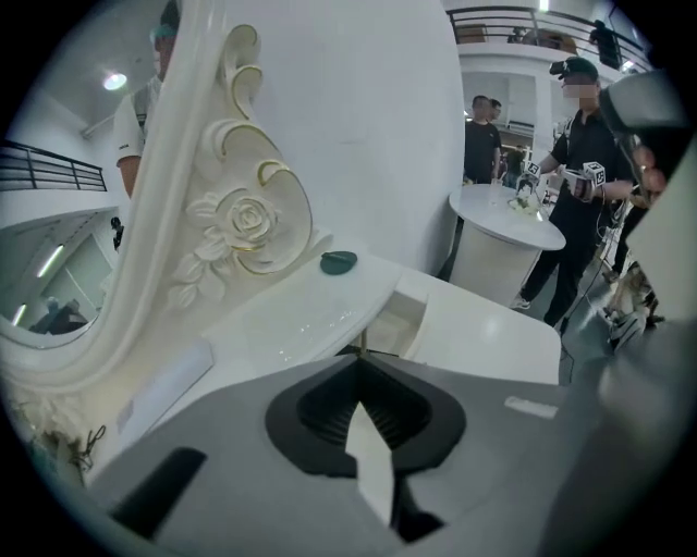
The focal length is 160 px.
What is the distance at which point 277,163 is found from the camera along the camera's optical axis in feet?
0.53

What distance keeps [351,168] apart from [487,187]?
1343mm

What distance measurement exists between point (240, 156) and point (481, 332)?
39.4cm

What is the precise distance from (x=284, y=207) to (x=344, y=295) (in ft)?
0.43

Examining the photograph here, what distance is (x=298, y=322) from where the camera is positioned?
0.17 m

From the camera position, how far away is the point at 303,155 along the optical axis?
8.22 inches

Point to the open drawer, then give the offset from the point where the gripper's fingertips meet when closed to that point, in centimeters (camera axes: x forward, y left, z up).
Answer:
(405, 317), offset (10.7, -6.5, -0.3)

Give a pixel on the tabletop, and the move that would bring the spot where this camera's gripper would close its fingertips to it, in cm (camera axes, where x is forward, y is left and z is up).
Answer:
[284,321], offset (6.1, 8.3, 0.4)

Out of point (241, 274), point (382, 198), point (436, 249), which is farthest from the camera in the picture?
point (436, 249)

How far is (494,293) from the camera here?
644 mm

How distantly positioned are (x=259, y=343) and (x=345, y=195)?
0.936ft

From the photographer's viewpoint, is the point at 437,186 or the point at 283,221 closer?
the point at 283,221

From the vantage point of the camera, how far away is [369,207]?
1.188 ft

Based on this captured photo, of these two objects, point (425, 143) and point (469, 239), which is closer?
point (425, 143)

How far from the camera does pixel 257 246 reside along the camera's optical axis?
0.557ft

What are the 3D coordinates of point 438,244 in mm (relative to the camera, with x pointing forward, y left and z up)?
(934, -523, 199)

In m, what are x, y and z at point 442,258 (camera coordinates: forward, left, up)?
(1.164, -0.686, 0.140)

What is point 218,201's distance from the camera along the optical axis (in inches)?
5.16

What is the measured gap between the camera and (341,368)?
8.5cm
